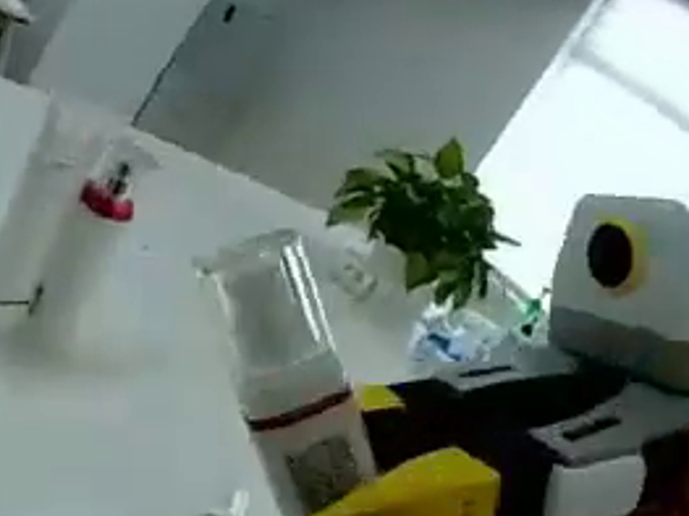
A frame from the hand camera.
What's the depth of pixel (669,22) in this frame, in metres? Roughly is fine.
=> 2.29 m
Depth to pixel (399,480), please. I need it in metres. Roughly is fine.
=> 0.13 m
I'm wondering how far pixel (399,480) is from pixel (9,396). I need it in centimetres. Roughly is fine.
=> 29 cm
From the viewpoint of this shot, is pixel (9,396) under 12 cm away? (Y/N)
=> N
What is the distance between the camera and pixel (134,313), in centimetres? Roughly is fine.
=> 51 cm
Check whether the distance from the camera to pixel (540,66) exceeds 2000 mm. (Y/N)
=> Y
